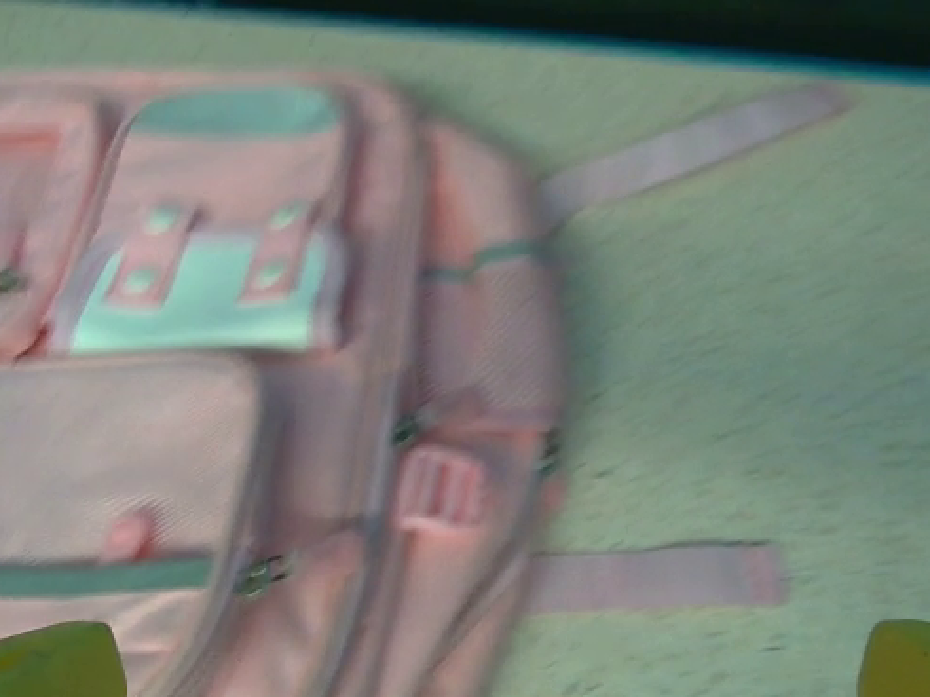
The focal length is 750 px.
**Question:** How wide is the pink buckle at 441,490, for grasping purposes?
(A) 1.9 inches
(B) 1.3 inches
**Answer:** (B)

